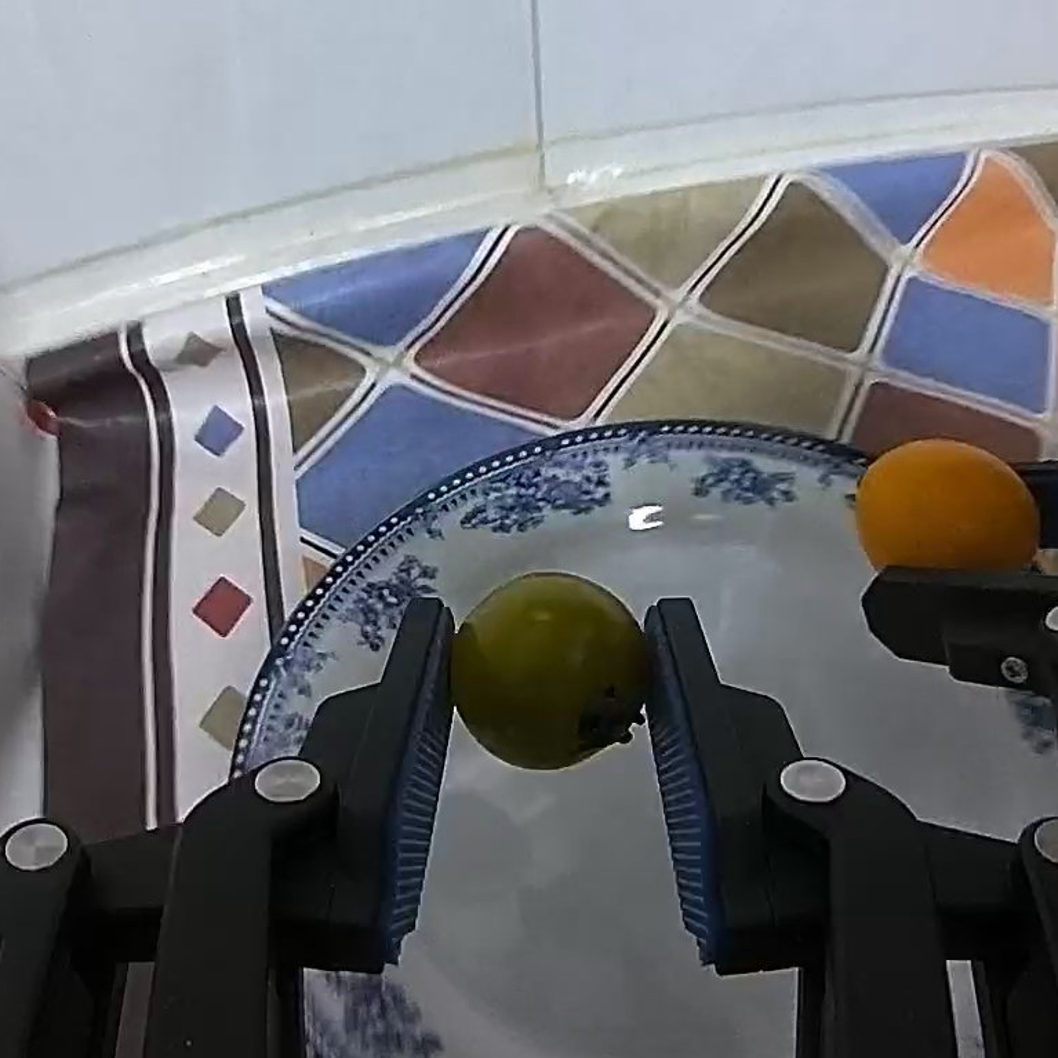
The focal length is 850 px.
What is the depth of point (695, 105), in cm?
31.2
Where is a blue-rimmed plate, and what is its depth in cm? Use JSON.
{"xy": [553, 1054], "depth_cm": 13.5}
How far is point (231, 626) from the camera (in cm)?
22.3
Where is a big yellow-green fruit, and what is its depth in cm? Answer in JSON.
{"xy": [545, 662], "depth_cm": 10.6}
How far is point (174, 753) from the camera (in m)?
0.194
